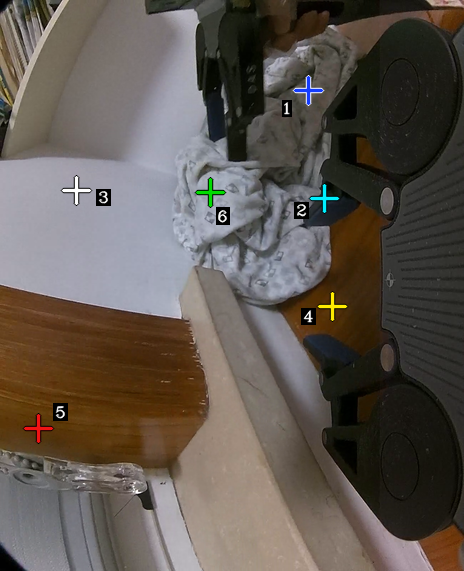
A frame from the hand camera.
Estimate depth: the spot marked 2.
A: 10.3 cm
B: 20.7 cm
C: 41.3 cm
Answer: A: 10.3 cm
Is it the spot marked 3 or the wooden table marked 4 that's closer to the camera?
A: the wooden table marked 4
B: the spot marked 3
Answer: A: the wooden table marked 4
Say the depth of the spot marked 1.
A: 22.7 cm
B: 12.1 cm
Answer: A: 22.7 cm
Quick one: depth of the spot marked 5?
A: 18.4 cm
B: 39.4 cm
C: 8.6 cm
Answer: C: 8.6 cm
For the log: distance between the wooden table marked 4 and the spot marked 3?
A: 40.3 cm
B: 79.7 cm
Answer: A: 40.3 cm
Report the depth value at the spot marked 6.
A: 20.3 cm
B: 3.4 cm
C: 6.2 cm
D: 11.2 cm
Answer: A: 20.3 cm
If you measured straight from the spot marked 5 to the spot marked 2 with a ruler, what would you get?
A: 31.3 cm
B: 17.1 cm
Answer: B: 17.1 cm
